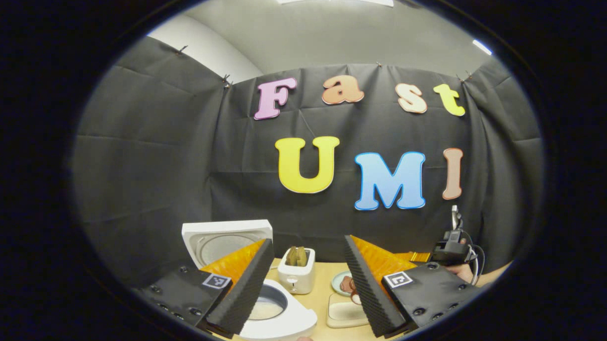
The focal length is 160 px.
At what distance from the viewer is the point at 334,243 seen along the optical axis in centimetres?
76.8

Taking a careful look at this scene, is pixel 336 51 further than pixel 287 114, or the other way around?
pixel 336 51

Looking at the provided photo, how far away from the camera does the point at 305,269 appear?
1.630 ft

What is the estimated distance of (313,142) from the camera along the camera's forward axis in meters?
0.836

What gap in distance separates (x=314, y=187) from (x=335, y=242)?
0.367 metres

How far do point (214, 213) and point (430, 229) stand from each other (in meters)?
1.344

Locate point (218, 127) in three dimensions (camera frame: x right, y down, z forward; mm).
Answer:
(-630, -364, 1020)

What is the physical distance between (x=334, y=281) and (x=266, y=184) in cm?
67.7

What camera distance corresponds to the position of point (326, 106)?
0.851m

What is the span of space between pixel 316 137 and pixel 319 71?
578 mm

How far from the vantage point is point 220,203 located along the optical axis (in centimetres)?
93.2

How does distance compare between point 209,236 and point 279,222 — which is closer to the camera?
point 209,236

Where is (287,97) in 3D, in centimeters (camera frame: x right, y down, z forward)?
(-10.5, -54.8, 93.7)

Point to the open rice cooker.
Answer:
[275,307]

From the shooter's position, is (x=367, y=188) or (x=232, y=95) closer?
(x=367, y=188)

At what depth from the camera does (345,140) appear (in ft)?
2.588

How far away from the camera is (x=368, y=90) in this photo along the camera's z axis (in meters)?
0.772

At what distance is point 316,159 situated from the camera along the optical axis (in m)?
0.825
